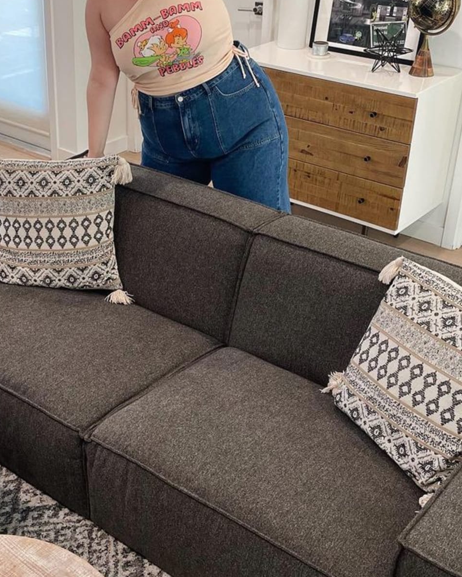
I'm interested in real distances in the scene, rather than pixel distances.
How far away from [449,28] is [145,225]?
176 centimetres

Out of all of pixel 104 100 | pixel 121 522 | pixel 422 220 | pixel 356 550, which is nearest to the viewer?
pixel 356 550

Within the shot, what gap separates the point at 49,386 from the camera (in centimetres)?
226

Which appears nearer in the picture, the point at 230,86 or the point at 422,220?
the point at 230,86

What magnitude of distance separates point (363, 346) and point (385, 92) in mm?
1661

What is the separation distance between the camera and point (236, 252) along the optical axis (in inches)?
97.8

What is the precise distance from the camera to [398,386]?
6.74 feet

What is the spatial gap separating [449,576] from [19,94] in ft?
13.3

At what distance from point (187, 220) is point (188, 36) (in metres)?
0.52

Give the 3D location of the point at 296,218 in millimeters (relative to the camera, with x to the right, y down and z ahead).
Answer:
(182, -199, 2543)

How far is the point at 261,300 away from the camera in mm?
2436

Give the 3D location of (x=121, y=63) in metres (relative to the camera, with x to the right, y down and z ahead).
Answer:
(-0.31, -0.64, 2.50)

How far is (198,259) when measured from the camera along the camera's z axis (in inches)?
100

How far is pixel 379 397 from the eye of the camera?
2097 millimetres

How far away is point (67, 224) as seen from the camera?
263 centimetres

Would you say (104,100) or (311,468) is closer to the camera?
(311,468)

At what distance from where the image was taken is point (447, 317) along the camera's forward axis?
2.02 metres

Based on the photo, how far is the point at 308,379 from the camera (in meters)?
2.38

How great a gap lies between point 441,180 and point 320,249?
69.0 inches

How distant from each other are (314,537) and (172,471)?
0.35 meters

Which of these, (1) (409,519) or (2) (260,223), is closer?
(1) (409,519)

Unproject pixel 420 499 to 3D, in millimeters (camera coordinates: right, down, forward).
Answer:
(397, 445, 1949)

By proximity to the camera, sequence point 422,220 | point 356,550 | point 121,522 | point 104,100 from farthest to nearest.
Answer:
point 422,220 > point 104,100 > point 121,522 > point 356,550
